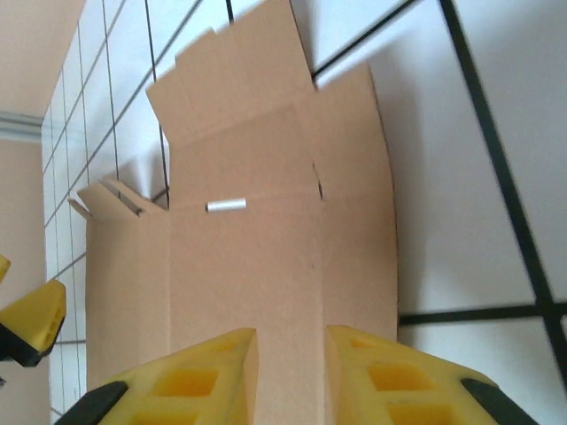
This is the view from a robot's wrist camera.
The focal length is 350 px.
estimated 3D distance, the cardboard @ (257, 266) to the spot at (244, 111): 0.08 m
depth to the cardboard @ (257, 266): 0.17 m
camera depth of the spot at (373, 65): 0.12 m
viewer distance to the spot at (65, 227): 0.50 m
the spot at (290, 214) camera depth: 0.15 m
deeper of the spot at (363, 272) and the spot at (244, 111): the spot at (244, 111)
